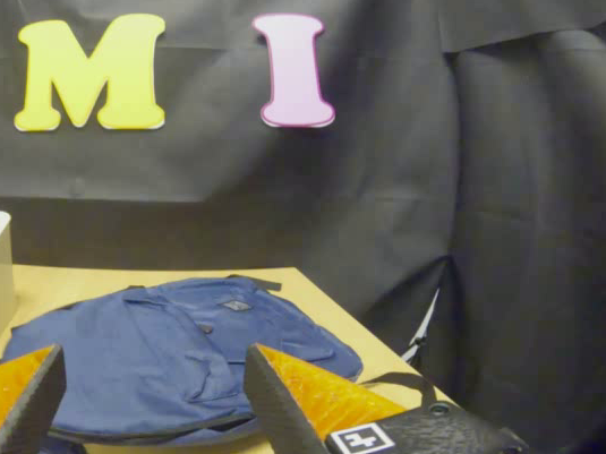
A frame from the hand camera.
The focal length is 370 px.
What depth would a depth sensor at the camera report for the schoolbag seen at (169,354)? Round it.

34 cm

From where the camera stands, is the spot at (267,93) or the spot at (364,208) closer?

the spot at (267,93)

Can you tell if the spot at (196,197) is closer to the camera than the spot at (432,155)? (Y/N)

Y

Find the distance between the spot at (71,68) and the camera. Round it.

63 cm

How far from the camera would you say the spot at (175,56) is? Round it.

71 cm

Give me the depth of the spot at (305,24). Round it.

77 cm

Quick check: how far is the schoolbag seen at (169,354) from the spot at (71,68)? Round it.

75 cm

